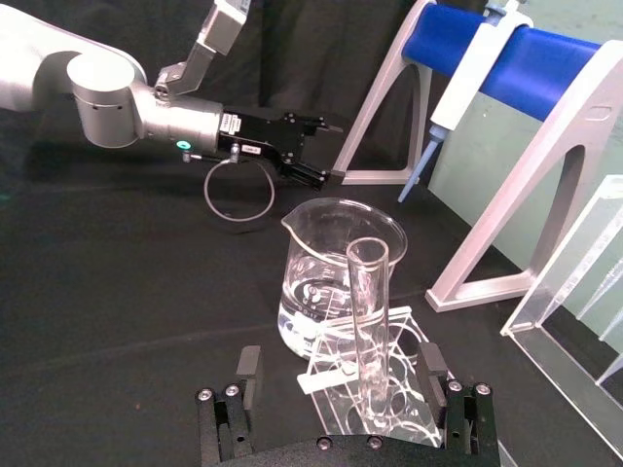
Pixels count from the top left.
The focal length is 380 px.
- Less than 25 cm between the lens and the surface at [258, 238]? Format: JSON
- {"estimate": false}
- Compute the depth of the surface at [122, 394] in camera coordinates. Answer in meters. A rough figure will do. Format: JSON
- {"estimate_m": 0.29}
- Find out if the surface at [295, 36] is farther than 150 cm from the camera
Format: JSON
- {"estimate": false}
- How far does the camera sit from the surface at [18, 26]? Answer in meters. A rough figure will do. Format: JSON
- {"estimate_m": 0.38}
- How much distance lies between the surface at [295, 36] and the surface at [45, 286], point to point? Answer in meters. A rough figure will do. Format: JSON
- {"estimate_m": 0.68}
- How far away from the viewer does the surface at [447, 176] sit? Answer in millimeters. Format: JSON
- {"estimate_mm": 1018}
